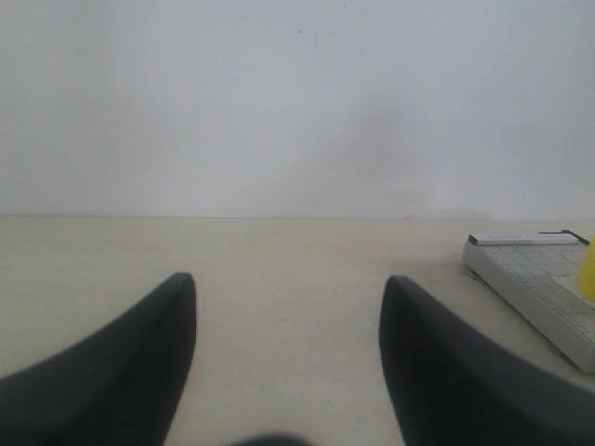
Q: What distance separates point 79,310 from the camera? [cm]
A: 47.0 centimetres
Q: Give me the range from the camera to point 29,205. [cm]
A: 63.2 centimetres
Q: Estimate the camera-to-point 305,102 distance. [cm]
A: 63.9 centimetres
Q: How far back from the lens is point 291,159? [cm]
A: 67.1 centimetres
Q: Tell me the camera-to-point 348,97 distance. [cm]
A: 64.7 centimetres
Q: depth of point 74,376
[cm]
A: 6.7 centimetres
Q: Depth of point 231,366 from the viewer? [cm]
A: 41.3 centimetres
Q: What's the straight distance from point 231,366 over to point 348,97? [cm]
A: 40.6 centimetres
